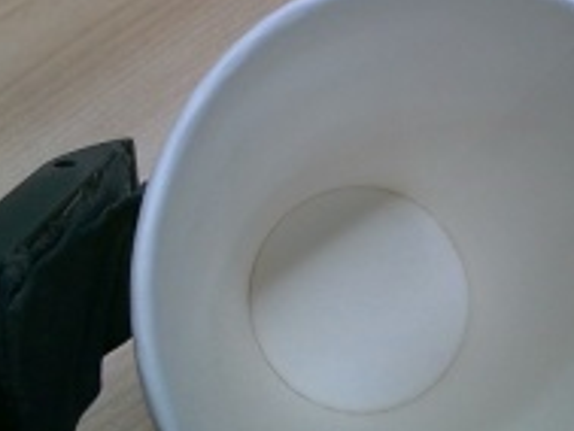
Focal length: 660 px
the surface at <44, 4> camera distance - 175 mm
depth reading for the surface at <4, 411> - 68 mm
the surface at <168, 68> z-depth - 173 mm
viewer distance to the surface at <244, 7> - 176 mm
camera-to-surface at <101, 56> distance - 173 mm
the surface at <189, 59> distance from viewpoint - 173 mm
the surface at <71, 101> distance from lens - 171 mm
